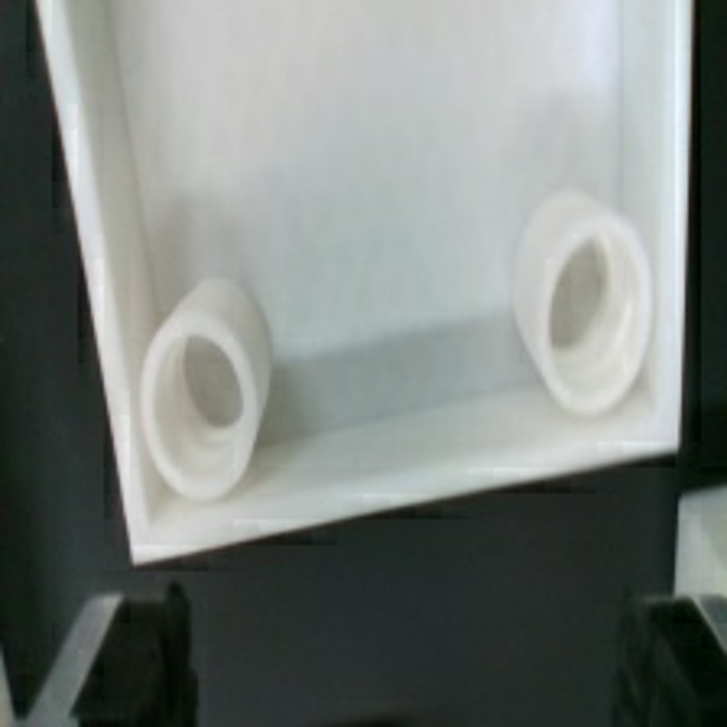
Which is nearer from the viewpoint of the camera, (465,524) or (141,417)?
(141,417)

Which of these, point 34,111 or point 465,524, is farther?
point 465,524

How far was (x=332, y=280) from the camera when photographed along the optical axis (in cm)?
16.6

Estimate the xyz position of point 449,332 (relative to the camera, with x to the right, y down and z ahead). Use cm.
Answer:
(2.7, -0.5, 17.0)

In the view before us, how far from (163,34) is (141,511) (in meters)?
0.078

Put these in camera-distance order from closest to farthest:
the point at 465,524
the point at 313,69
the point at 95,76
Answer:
the point at 95,76 < the point at 313,69 < the point at 465,524

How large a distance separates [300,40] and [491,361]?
0.084 m

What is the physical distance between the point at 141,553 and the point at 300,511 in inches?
1.79

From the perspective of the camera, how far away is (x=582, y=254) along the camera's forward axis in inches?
6.47

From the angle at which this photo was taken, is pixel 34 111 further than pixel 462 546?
No

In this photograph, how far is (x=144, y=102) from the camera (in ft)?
0.504

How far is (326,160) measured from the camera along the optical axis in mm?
160

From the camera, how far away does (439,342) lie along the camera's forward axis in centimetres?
17.0

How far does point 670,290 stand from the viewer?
0.147 meters

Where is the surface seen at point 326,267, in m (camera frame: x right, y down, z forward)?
(-0.014, -0.016, 0.165)

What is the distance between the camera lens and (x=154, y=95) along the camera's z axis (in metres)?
0.153

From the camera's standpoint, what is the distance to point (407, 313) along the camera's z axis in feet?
0.552

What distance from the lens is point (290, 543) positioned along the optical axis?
0.184 metres

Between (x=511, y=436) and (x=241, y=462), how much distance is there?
0.080 meters

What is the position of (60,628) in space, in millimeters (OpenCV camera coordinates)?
(-113, 56, 188)

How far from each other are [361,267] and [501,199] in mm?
46

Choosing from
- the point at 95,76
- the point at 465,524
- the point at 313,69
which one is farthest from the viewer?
the point at 465,524

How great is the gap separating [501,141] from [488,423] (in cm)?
5.0
